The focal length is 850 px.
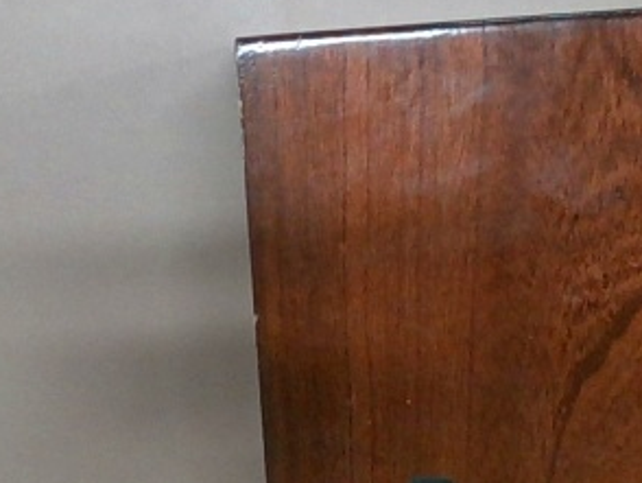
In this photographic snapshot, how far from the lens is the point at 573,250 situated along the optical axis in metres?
0.358

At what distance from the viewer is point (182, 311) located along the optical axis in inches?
22.04

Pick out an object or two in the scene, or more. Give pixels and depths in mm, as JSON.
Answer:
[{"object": "box", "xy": [575, 355], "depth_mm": 368}]

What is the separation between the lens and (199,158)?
1.772 feet

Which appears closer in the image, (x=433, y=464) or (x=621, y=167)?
(x=621, y=167)

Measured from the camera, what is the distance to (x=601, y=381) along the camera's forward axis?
37.1cm

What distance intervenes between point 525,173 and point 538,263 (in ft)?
0.123

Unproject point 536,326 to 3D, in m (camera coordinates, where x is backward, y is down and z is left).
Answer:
(-0.365, 0.034, -0.087)

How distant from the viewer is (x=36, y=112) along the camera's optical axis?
1.717 feet

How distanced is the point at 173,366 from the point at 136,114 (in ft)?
0.557

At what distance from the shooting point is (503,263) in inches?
14.10

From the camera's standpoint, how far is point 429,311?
1.183 feet

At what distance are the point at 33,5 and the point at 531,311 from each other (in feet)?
1.152

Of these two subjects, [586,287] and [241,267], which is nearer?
[586,287]

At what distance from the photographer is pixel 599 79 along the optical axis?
344 mm

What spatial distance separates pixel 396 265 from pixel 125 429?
29.7 cm

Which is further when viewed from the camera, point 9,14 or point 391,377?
point 9,14

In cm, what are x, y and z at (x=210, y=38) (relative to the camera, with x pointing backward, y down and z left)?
(-52.5, -12.8, 7.0)
